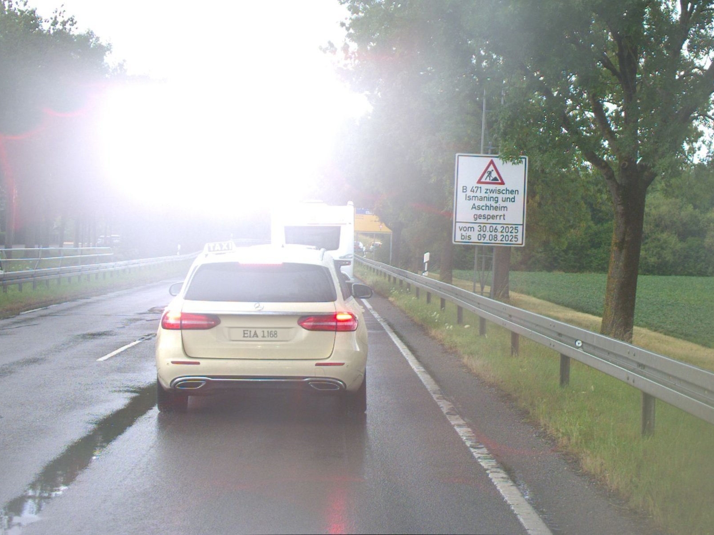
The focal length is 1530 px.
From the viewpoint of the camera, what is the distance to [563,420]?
12765 mm

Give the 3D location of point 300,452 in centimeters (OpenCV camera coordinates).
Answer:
(-45, 147, 1227)

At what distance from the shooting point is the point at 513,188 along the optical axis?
42288 millimetres

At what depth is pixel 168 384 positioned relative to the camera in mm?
12646

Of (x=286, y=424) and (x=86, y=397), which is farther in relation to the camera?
(x=86, y=397)

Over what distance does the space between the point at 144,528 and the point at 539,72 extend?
21726 millimetres

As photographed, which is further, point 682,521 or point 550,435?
point 550,435

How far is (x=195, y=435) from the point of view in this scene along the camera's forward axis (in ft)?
39.9

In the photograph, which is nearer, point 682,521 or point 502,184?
point 682,521

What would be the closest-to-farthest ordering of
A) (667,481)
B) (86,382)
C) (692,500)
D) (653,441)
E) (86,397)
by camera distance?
(692,500), (667,481), (653,441), (86,397), (86,382)

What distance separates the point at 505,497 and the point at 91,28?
230 ft

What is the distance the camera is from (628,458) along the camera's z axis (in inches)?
406

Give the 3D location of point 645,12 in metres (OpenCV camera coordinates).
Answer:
(4.44, -3.91, 23.53)

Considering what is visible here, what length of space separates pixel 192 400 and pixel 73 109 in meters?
63.5

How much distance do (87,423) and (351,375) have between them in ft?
7.55

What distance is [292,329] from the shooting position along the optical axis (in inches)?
493

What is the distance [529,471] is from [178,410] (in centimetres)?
352

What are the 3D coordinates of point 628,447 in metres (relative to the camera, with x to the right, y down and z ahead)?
(1.90, 1.26, 10.71)

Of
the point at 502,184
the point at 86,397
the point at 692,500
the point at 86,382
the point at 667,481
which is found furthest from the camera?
the point at 502,184

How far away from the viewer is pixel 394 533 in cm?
808

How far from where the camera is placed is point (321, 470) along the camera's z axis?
1027 cm

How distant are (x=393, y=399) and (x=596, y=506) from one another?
625 cm

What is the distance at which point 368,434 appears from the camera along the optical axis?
1230 cm
